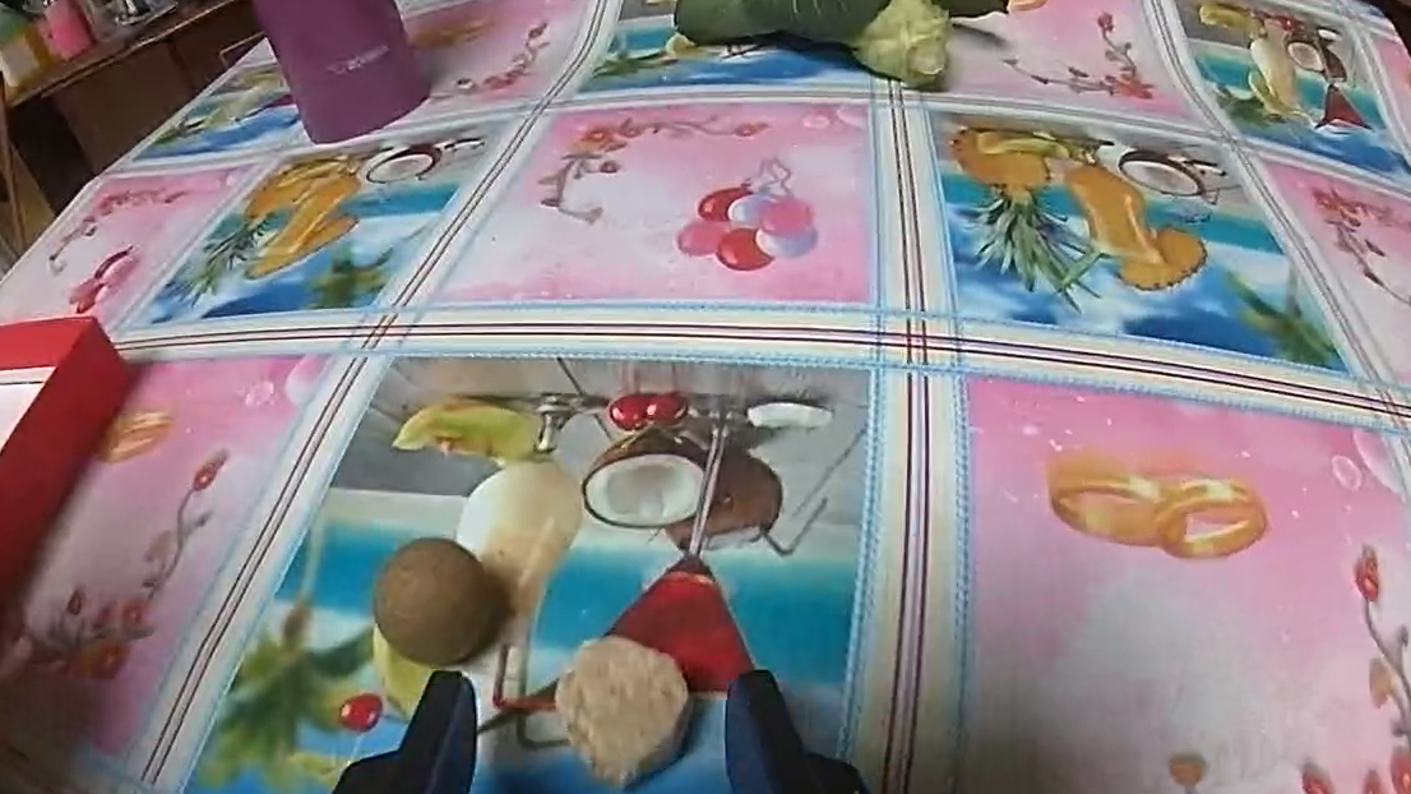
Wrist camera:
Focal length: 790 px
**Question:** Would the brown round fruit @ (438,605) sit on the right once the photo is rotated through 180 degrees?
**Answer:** yes

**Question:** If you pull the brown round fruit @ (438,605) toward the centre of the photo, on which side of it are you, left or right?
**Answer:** right

